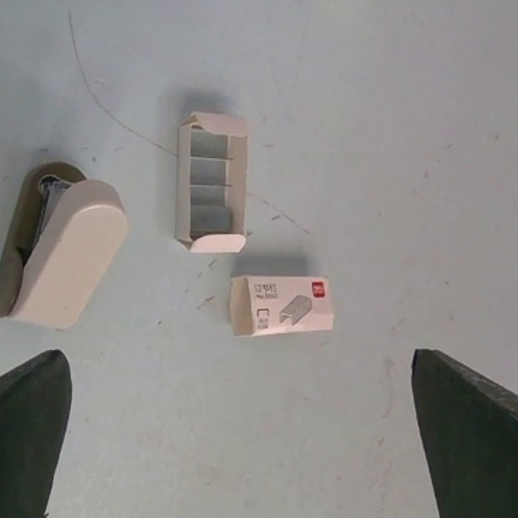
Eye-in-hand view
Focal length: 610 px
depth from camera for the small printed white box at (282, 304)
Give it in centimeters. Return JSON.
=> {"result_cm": 30.9}
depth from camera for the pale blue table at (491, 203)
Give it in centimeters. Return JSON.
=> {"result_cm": 44.6}
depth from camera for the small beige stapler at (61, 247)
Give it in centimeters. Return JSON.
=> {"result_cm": 20.7}
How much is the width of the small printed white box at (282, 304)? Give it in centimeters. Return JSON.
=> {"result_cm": 2.9}
